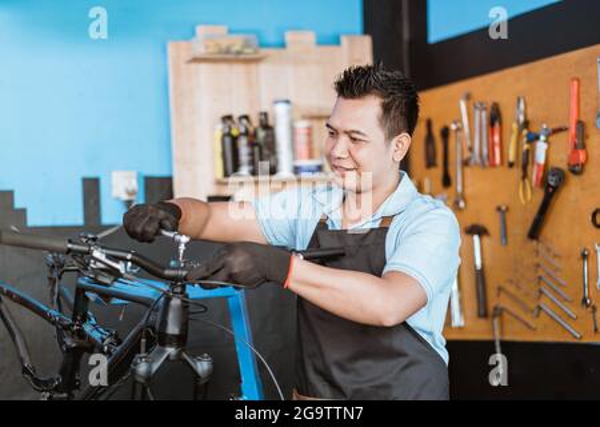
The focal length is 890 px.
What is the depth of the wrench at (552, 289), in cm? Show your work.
Edges: (537, 275), (571, 301)
True span parallel to the image plane ≈ 15.7 cm
Span in the image = √((571 - 537)² + (301 - 275)²) = 43 px
Depth = focal length × true span / span in the image = 890 × 15.7 / 43 = 325.0 cm
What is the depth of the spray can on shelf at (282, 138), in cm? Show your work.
Edges: (282, 99), (285, 177)
True span parallel to the image plane ≈ 32.5 cm
Span in the image = √((285 - 282)² + (177 - 99)²) = 78 px
Depth = focal length × true span / span in the image = 890 × 32.5 / 78 = 370.8 cm
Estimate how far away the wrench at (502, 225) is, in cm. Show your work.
Edges: (502, 204), (502, 245)
True span parallel to the image plane ≈ 16.5 cm
Span in the image = 245 - 204 = 41 px
Depth = focal length × true span / span in the image = 890 × 16.5 / 41 = 358.2 cm
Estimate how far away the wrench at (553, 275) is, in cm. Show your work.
Edges: (537, 262), (566, 285)
True span parallel to the image plane ≈ 14.0 cm
Span in the image = √((566 - 537)² + (285 - 262)²) = 37 px
Depth = focal length × true span / span in the image = 890 × 14.0 / 37 = 336.8 cm
